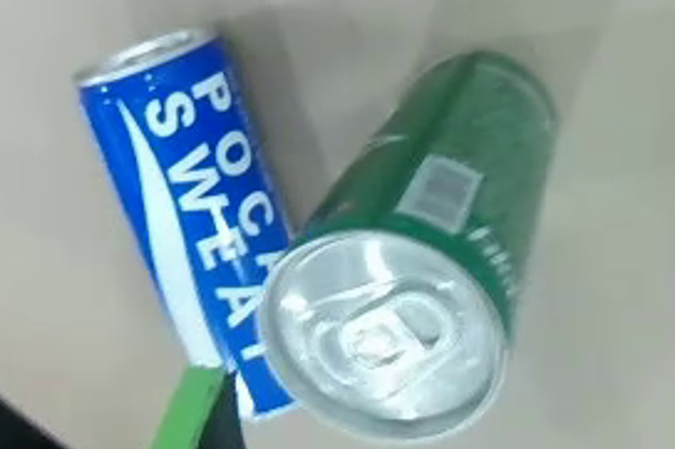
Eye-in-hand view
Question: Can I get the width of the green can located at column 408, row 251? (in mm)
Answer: approximately 46 mm

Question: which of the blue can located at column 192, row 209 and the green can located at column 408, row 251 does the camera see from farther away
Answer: the blue can

